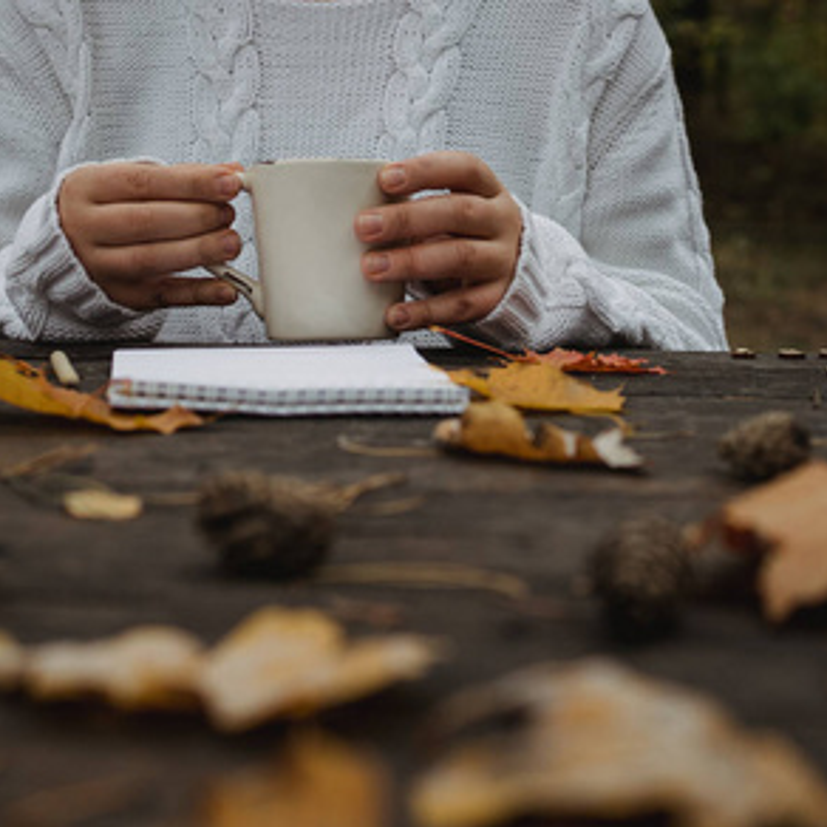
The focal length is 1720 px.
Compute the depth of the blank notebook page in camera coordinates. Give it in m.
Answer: It's about 0.843 meters away.
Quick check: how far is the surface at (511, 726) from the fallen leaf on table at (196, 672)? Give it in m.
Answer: Somewhere around 0.093 meters.
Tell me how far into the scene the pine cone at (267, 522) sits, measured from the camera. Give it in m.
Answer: I'd estimate 0.572 meters.
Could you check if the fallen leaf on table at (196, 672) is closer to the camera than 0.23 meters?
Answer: nope
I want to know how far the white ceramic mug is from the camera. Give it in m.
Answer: 0.972 meters or so.
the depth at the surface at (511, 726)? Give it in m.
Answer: I'd say 0.498 meters.
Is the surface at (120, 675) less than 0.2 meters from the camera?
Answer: nope
